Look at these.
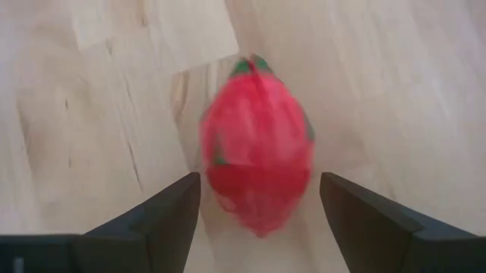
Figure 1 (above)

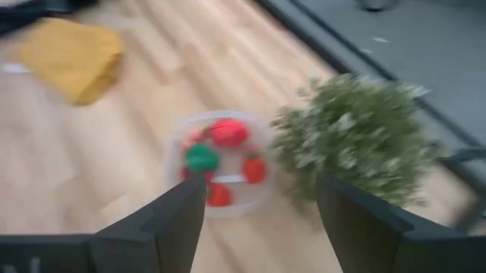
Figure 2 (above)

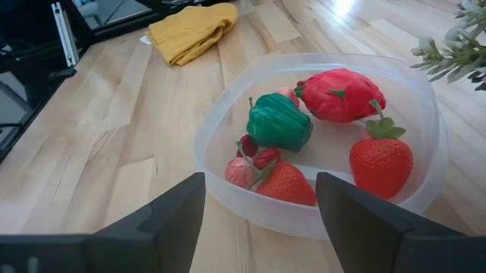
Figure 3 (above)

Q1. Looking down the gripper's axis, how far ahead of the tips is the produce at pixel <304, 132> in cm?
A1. 9.2

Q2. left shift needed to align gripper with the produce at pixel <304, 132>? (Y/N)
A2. N

